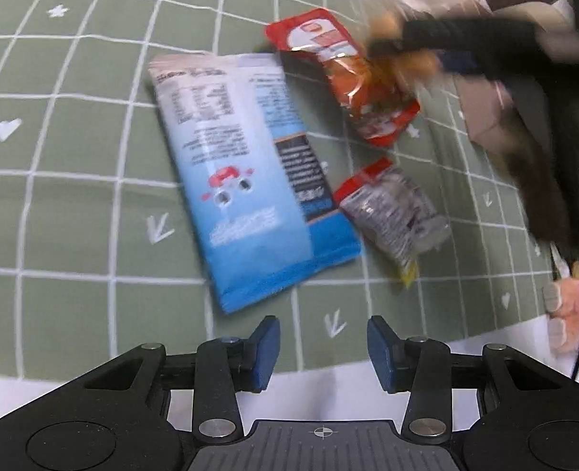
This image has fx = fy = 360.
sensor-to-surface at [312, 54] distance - 231 mm
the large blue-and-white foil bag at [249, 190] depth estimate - 179 mm
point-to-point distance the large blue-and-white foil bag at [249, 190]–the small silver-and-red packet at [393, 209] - 101 mm
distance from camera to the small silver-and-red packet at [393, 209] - 228 mm
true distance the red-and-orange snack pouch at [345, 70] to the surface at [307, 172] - 93 mm
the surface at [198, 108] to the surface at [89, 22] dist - 112 mm
